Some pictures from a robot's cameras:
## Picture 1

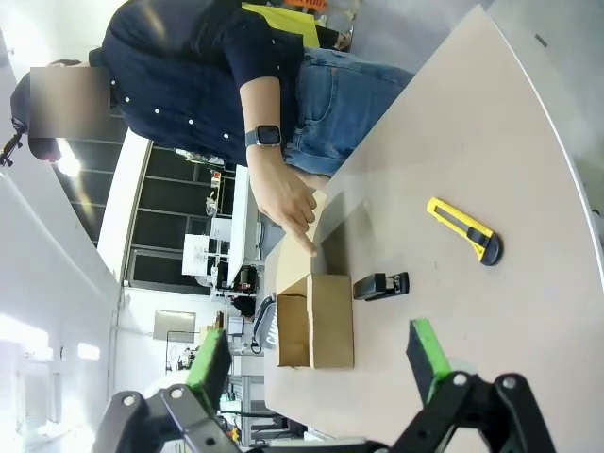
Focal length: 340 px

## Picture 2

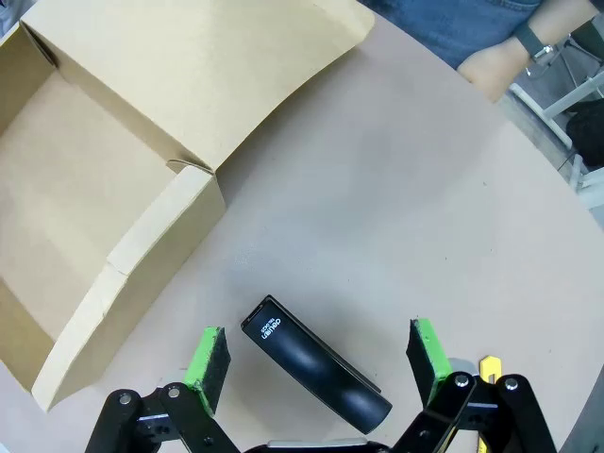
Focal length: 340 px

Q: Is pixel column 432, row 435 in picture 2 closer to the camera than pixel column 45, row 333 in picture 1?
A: Yes
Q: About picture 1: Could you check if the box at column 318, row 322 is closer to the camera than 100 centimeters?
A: Yes
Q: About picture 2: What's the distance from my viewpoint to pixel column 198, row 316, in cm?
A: About 24 centimeters
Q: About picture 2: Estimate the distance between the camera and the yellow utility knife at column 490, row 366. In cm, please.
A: About 26 centimeters
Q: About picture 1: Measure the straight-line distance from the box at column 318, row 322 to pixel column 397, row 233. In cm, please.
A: About 22 centimeters
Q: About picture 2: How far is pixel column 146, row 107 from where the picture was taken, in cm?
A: About 17 centimeters
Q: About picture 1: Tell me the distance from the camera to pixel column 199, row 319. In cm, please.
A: About 589 centimeters
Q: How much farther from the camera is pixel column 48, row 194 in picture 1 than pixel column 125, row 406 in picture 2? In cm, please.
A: 241 centimeters
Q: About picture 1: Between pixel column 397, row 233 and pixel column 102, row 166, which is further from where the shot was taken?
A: Pixel column 102, row 166
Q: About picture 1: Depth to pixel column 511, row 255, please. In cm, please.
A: About 31 centimeters
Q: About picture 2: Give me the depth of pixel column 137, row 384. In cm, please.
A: About 23 centimeters
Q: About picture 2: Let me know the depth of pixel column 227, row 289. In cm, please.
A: About 25 centimeters
